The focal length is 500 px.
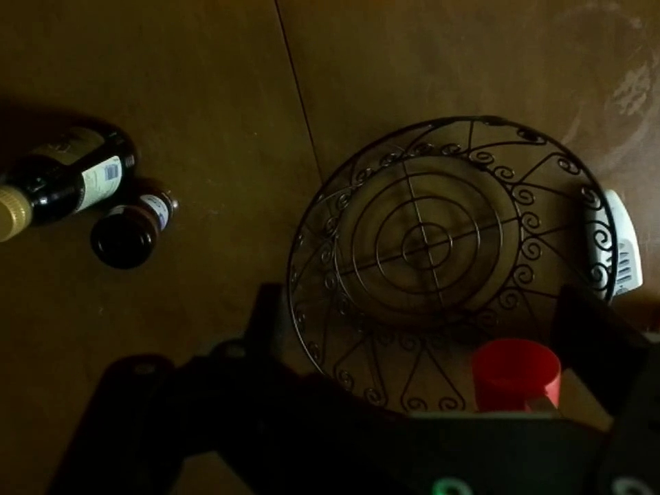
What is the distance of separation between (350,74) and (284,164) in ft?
0.356

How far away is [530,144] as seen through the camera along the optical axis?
1.688 feet

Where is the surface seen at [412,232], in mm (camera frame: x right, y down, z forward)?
(89, -17, 543)

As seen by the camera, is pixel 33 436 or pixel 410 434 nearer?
pixel 410 434

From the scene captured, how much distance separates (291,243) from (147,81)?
212 mm

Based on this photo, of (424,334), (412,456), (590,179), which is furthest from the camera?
(424,334)

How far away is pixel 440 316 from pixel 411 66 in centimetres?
27.5

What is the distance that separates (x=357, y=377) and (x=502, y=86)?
1.177 ft

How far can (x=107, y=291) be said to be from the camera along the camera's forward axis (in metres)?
0.548

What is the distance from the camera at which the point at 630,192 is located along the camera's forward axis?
545mm

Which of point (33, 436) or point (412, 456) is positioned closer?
point (412, 456)

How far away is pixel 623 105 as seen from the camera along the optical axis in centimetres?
51.2

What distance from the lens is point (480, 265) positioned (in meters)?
0.561

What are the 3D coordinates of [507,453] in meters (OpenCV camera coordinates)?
(0.030, 0.035, 0.087)

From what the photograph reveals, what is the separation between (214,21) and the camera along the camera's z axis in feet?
1.509

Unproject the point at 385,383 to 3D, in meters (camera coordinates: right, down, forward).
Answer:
(0.067, 0.164, 0.609)

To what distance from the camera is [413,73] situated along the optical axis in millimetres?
488

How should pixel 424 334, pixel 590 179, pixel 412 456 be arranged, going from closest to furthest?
pixel 412 456
pixel 590 179
pixel 424 334

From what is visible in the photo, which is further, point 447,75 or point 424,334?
point 424,334

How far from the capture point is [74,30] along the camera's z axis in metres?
0.454

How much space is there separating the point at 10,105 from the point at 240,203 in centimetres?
23.3

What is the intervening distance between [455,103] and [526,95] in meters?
0.071

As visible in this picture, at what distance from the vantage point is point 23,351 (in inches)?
22.40
